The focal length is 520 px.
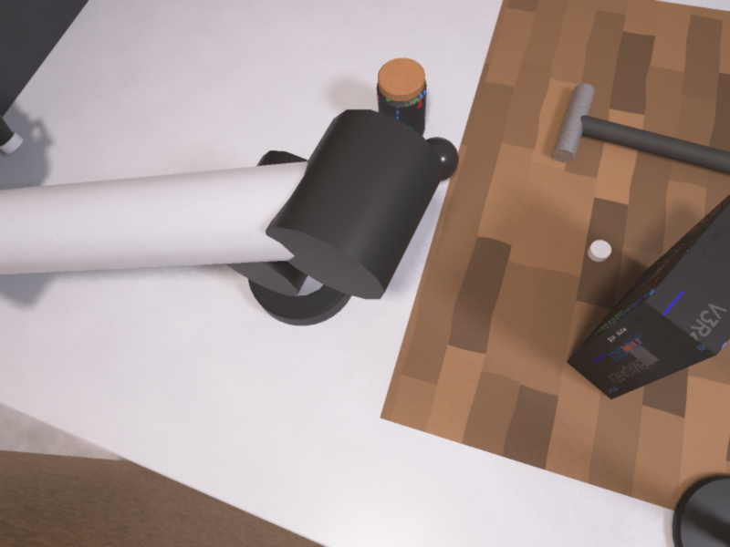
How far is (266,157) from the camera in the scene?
501mm

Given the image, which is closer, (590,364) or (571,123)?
(590,364)

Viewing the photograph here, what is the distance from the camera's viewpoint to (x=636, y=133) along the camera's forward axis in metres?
0.657

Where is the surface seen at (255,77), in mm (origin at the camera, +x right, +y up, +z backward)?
(-162, 290, -774)

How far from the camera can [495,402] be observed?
57.3 cm

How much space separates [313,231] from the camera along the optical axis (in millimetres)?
340

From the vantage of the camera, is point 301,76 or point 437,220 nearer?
point 437,220

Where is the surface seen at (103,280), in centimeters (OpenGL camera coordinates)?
(-33.4, -0.9, -66.8)

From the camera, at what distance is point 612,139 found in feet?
2.193

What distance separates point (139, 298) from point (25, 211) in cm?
24.6

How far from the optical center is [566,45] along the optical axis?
75.0 cm

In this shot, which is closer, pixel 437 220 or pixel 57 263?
pixel 57 263

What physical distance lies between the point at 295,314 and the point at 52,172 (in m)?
0.434

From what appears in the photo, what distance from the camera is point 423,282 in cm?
63.2

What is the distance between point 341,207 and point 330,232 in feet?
0.063

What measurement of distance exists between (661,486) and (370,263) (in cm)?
41.2

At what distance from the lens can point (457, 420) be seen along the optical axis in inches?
22.39
